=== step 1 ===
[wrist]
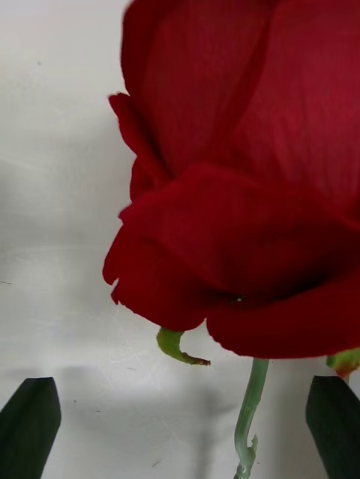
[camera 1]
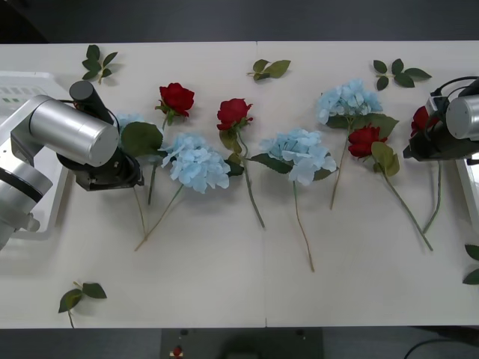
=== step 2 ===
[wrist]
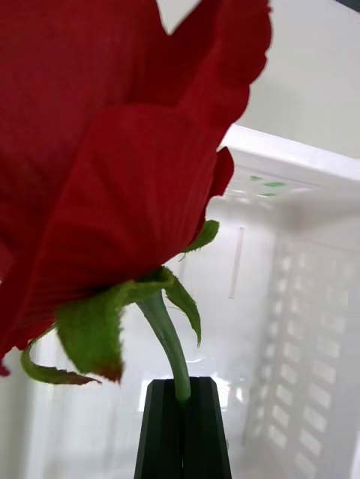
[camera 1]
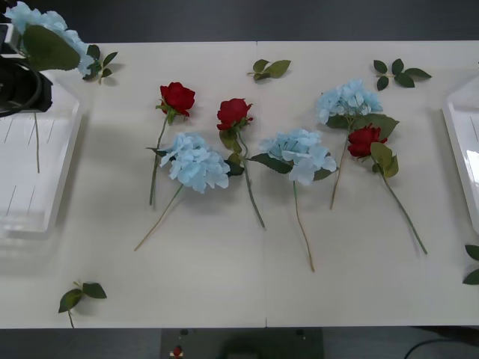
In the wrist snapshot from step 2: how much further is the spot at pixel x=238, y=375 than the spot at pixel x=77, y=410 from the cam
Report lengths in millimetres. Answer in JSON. {"answer_mm": 43}
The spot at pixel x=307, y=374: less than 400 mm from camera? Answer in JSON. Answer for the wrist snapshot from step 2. {"answer": true}
